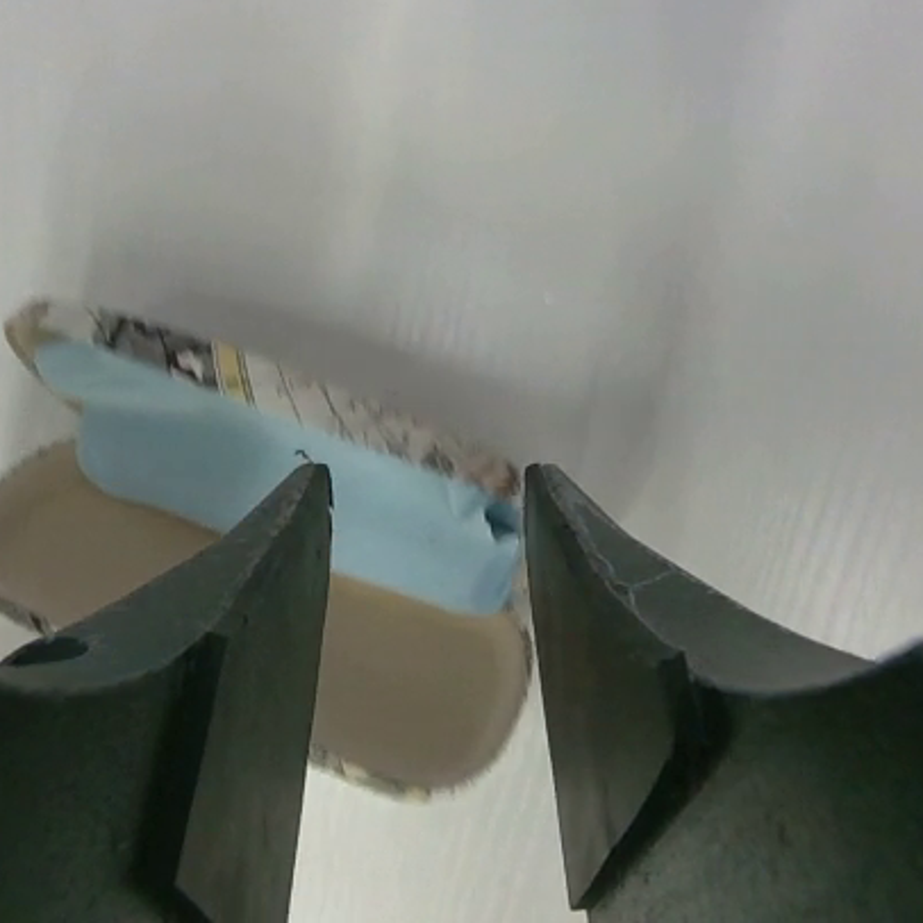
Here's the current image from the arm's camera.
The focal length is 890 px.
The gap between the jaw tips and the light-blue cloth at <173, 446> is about 12.0 cm.
